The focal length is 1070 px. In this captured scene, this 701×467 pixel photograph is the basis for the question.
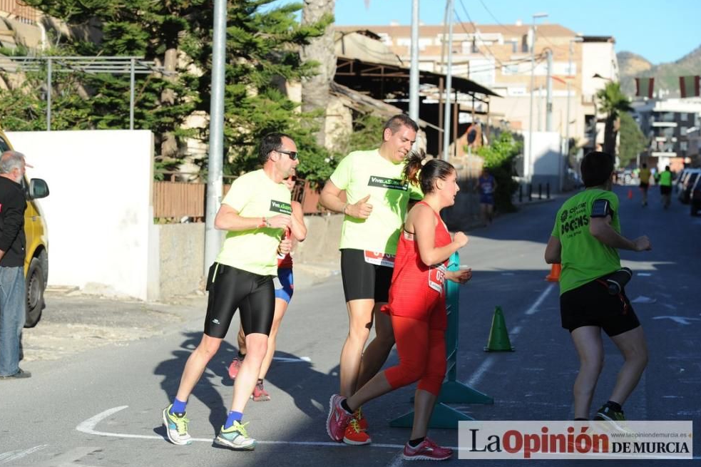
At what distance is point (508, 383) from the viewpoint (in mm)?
8985

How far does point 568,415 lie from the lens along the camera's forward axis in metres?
7.58

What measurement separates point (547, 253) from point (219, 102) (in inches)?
373

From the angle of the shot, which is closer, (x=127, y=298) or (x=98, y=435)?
(x=98, y=435)

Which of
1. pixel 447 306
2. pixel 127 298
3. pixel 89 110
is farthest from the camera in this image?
pixel 89 110

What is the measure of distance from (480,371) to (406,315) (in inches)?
138

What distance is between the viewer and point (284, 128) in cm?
2020

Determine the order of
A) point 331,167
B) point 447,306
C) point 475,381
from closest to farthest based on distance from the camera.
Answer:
1. point 447,306
2. point 475,381
3. point 331,167

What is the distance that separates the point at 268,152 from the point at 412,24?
19.7 m

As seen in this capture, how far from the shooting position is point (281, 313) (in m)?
8.44

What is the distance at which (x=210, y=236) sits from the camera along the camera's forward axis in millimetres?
16092

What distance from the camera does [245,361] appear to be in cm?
663

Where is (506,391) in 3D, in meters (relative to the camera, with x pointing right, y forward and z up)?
(1.26, 8.62, -1.28)

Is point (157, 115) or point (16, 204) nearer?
point (16, 204)

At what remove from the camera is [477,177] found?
4007 centimetres

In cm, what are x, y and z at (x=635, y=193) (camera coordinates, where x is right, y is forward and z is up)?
(1812, 6802, 254)

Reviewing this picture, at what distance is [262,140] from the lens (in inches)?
281

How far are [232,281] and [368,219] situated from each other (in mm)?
998

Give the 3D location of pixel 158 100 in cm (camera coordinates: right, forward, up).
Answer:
(-360, 2004, 249)

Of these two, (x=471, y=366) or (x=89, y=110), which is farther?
(x=89, y=110)

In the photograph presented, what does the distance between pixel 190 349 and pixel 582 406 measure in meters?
5.73

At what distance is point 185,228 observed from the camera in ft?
53.0

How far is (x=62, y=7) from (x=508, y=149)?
27721 millimetres
